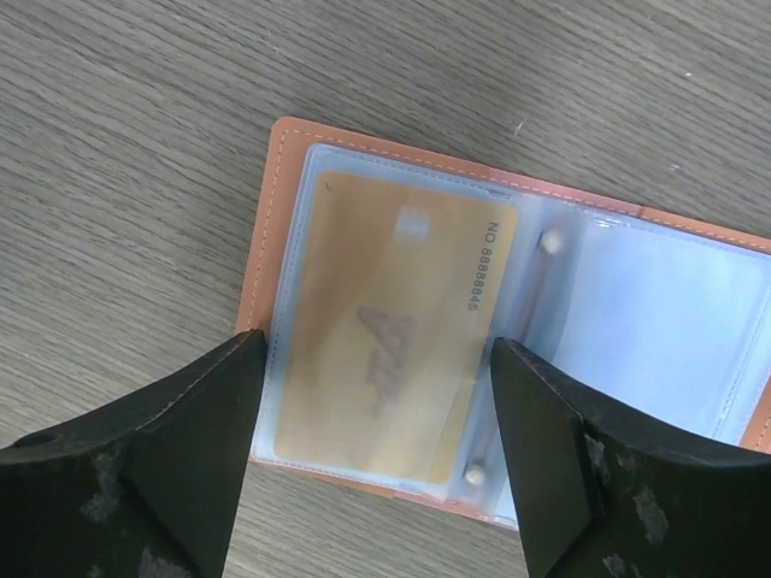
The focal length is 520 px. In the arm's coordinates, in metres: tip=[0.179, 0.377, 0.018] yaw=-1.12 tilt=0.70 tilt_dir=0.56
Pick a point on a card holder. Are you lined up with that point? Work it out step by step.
Card holder: pixel (442, 253)
Spot straight below the gripper: (372, 349)
Offset right in the image ≈ 0.019 m
Offset up in the image ≈ 0.028 m
Image right, in the arm's axes = (cos(yaw), sin(yaw)) = (cos(-1.12), sin(-1.12)) = (0.436, -0.900)
Image up, in the arm's axes = (-sin(yaw), cos(yaw)) = (0.900, 0.436)
Move = offset right × image right + offset up × image up = 0.019 × (0.436, -0.900) + 0.028 × (0.900, 0.436) = (0.033, -0.005) m
Target = tip + move = (0.179, 0.377) + (0.033, -0.005) = (0.212, 0.372) m
Distance to move = √(0.033² + (-0.005)²) = 0.033 m
Lined up (within 0.02 m)? 0.033 ≥ 0.02, so no
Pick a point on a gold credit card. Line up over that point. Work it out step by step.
Gold credit card: pixel (407, 243)
Spot straight below the gripper: (372, 349)
Offset right in the image ≈ 0.009 m
Offset up in the image ≈ 0.031 m
Image right, in the arm's axes = (cos(yaw), sin(yaw)) = (cos(-1.12), sin(-1.12)) = (0.436, -0.900)
Image up, in the arm's axes = (-sin(yaw), cos(yaw)) = (0.900, 0.436)
Move = offset right × image right + offset up × image up = 0.009 × (0.436, -0.900) + 0.031 × (0.900, 0.436) = (0.032, 0.005) m
Target = tip + move = (0.179, 0.377) + (0.032, 0.005) = (0.211, 0.382) m
Distance to move = √(0.032² + 0.005²) = 0.032 m
Already lined up (within 0.02 m)? 0.032 ≥ 0.02, so no
